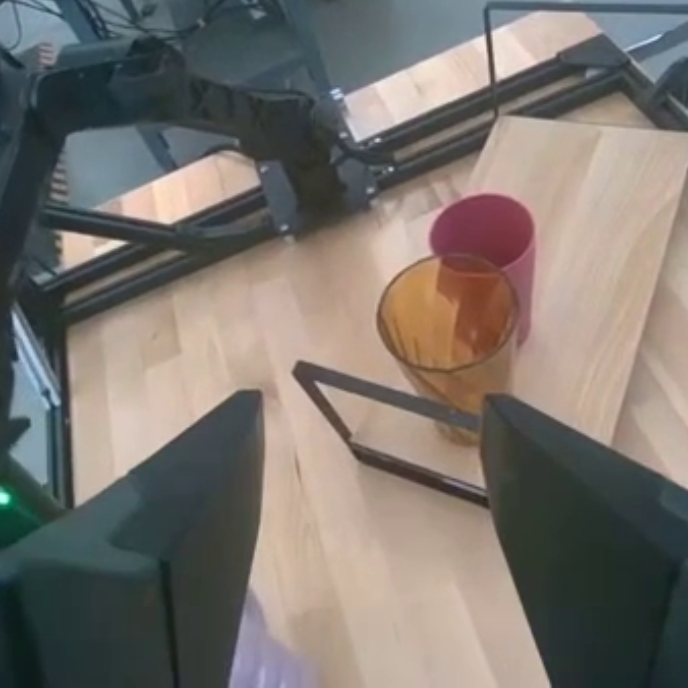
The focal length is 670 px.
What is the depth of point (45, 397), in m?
0.753
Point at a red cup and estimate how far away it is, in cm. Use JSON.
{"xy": [485, 226], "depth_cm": 51.0}
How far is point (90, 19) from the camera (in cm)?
189.1
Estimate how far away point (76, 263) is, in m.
0.856
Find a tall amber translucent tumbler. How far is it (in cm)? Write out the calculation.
Position in the image: (448, 304)
Edges: (436, 400), (457, 255)
Size in pixels = sqrt((457 - 436)^2 + (400 - 255)^2) = 147 px
Actual size ≈ 10.4 cm
Depth = focal length * actual size / size in pixels = 670 * 10.4 / 147 = 47.4 cm
